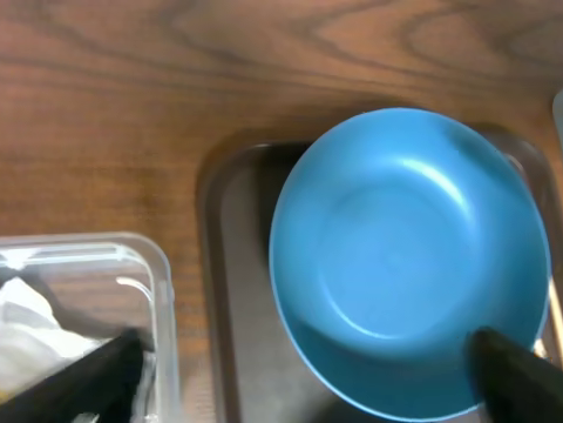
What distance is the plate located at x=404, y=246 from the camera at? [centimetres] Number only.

29.0

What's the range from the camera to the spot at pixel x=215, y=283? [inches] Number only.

10.3

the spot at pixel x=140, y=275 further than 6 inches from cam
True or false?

True

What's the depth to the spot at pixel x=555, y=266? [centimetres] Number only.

30.6

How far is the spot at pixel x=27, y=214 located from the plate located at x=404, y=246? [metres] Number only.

0.259

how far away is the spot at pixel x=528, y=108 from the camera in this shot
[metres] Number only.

0.342

